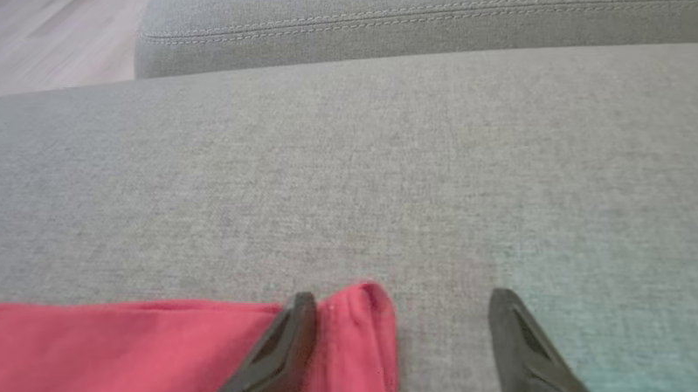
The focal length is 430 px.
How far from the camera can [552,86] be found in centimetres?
16.8

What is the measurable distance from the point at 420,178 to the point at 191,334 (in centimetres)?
7.7

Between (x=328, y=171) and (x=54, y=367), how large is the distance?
88 millimetres

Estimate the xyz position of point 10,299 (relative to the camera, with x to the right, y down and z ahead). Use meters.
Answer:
(-0.092, 0.028, 0.122)

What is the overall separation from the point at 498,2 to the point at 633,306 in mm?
292

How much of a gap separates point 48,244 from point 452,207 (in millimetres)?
121

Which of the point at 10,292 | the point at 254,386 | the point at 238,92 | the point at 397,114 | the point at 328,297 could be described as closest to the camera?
the point at 254,386

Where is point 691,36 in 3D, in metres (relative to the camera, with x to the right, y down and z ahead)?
(0.247, -0.117, 0.304)

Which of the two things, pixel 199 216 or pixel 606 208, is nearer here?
pixel 606 208

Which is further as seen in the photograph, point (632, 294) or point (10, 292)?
point (10, 292)

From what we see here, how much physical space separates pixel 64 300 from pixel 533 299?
12.0cm

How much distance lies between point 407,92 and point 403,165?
4.8 cm

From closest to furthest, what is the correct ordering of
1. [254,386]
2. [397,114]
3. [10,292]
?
[254,386]
[10,292]
[397,114]

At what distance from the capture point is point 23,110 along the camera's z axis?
0.222 m

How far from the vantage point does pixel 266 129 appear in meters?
0.171

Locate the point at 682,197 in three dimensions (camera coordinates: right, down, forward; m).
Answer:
(0.092, 0.000, 0.111)

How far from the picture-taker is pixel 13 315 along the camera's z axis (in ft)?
0.364

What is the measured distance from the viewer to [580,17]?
1.034ft

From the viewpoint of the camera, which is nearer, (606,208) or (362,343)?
(362,343)

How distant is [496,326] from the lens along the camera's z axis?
87 mm

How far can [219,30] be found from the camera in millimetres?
386

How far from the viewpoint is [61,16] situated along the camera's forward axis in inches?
61.27

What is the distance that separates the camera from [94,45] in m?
1.319
